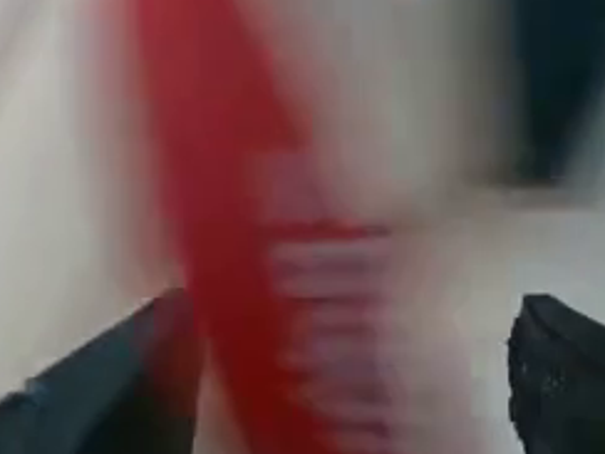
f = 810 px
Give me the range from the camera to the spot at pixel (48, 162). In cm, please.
Depth: 15.7 centimetres.
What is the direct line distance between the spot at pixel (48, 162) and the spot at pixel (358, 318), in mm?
Close to 68 millimetres.
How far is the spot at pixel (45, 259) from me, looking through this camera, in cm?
Around 14.8 centimetres.
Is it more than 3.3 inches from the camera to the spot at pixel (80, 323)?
yes
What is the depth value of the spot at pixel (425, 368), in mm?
Close to 139 millimetres.
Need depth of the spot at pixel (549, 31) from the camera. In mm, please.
121 millimetres from the camera.
